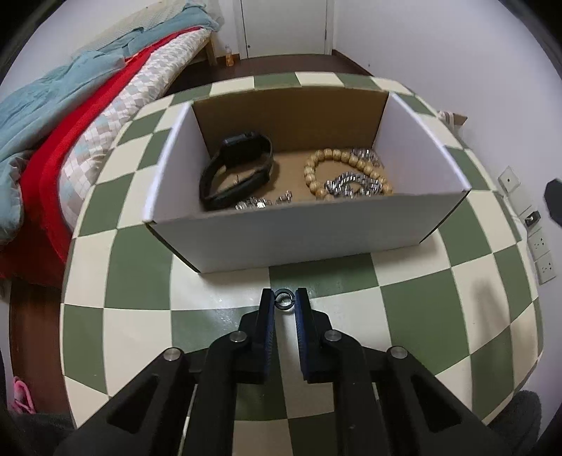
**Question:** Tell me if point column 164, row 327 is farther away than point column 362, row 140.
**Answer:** No.

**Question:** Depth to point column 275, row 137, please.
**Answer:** 185 millimeters.

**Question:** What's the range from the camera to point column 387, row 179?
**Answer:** 184 millimeters.

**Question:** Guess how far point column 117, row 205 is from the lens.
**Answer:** 184 millimeters.

